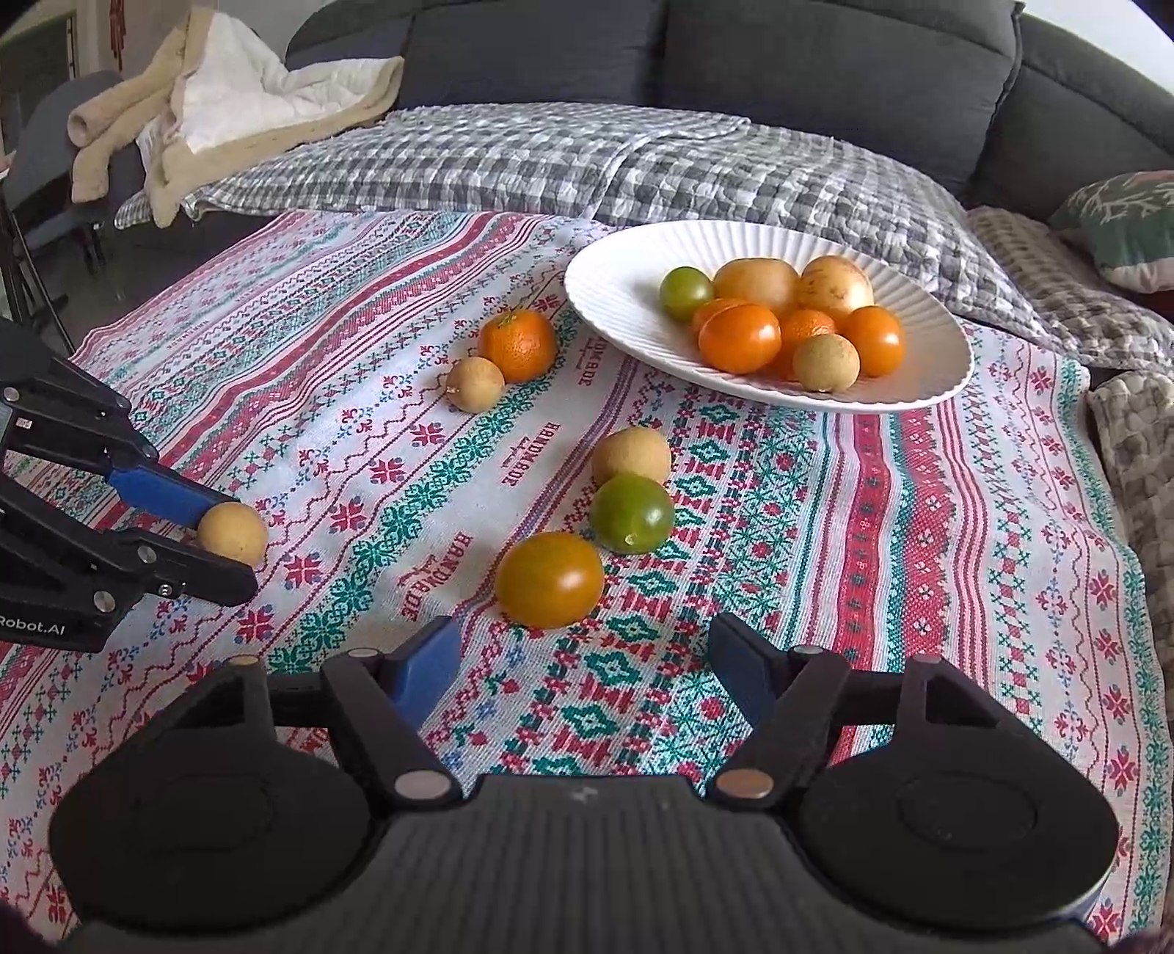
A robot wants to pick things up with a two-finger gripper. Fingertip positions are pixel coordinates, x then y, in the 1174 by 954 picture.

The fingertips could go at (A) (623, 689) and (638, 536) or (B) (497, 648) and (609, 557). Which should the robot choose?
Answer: B

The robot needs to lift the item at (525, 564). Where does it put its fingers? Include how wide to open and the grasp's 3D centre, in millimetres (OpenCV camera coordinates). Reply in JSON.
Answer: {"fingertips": [[537, 520], [560, 689]], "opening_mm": 63, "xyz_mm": [-11, 30, 166]}

